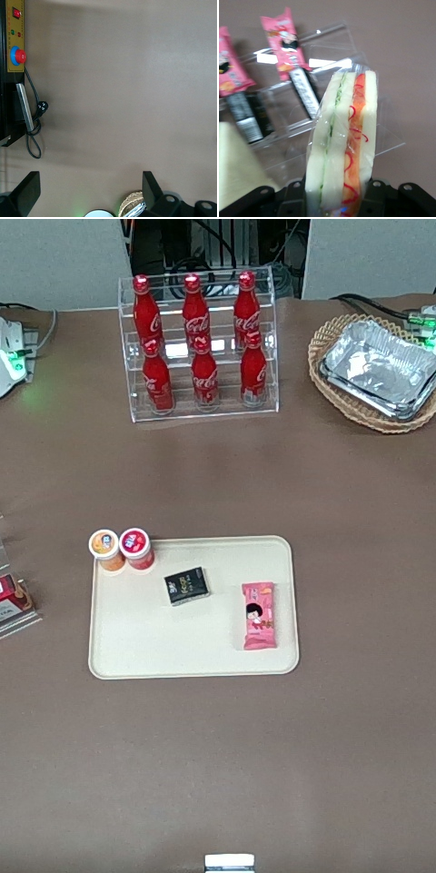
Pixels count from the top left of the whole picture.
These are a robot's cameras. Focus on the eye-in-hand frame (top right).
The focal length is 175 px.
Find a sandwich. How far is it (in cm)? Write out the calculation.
Pixel: (342, 149)
Endpoints: (309, 139), (375, 142)
Size in the image = √((375 - 309)² + (142 - 139)²) = 66 px
True size ≈ 4.6 cm
Distance from the camera = focal length · true size / size in the image = 175 · 4.6 / 66 = 12.2 cm
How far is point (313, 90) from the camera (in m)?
0.246
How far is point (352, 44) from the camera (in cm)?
38.3
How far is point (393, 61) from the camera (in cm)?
39.5
